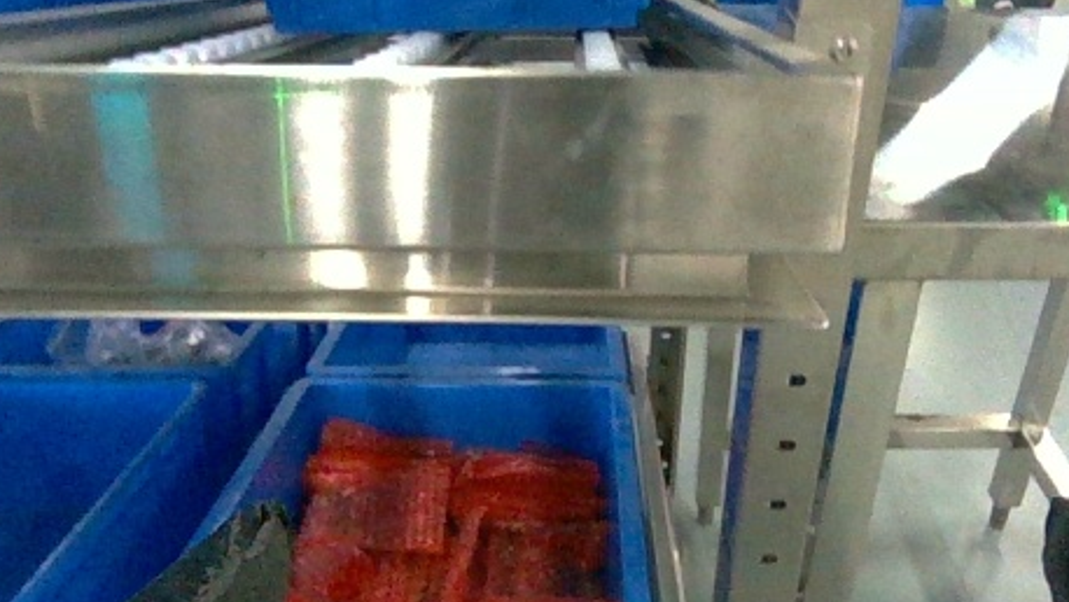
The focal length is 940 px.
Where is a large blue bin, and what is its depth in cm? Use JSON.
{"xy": [362, 346], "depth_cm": 110.5}
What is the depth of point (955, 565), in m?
1.387
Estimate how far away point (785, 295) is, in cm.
38.6
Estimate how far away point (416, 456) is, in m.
0.950
